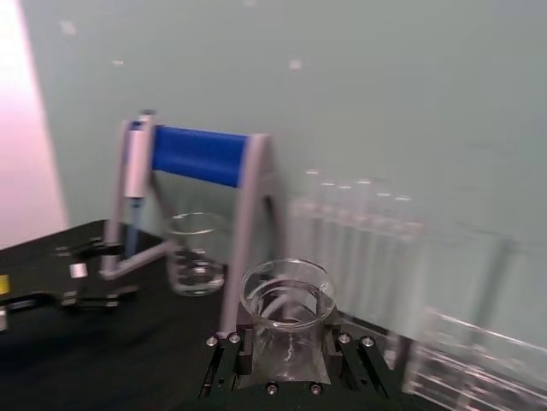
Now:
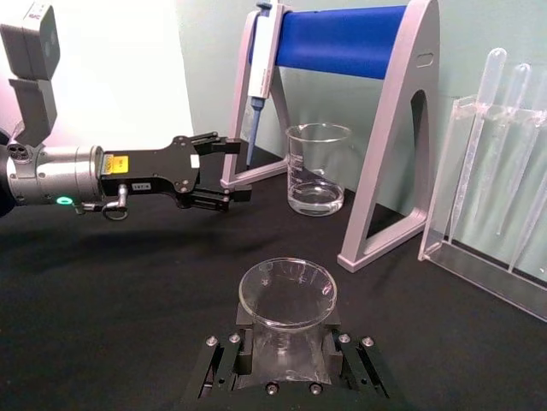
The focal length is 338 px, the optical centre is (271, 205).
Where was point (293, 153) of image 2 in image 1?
[174, 244]
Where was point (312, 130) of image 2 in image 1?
[189, 222]
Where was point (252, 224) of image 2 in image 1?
[139, 315]
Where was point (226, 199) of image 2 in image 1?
[112, 303]
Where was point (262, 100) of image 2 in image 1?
[141, 199]
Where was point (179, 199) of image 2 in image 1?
[63, 310]
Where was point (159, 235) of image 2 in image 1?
[38, 344]
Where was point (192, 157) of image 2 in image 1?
[75, 266]
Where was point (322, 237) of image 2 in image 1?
[206, 317]
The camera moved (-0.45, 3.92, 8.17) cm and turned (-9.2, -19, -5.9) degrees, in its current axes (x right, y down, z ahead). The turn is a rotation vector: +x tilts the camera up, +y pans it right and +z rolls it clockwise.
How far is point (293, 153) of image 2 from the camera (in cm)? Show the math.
Same point in image 1: (174, 244)
Lens distortion: small
With the camera's turn undone = (174, 244) rotated by (9.2, 19, 5.9) degrees = (288, 185)
Disparity in y = 185 − 153 = 32 px
Pixels from centre = 185 − 205 = -20 px
Depth = (focal length × move down − pixels from centre × move ahead) ÷ disparity = (338 × 3.92 − (-20) × 8.17) ÷ 32 = (1324.96 − (-163.4)) ÷ 32 = 1488.36 ÷ 32 = 46.5 cm
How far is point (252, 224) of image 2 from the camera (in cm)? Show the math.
Same point in image 1: (139, 315)
Lens distortion: small
With the camera's turn undone = (139, 315) rotated by (9.2, 19, 5.9) degrees = (253, 245)
Disparity in y = 245 − 224 = 21 px
Pixels from centre = 245 − 205 = 40 px
Depth = (focal length × move down − pixels from centre × move ahead) ÷ disparity = (338 × 3.92 − 40 × 8.17) ÷ 21 = (1324.96 − 326.8) ÷ 21 = 998.16 ÷ 21 = 47.5 cm
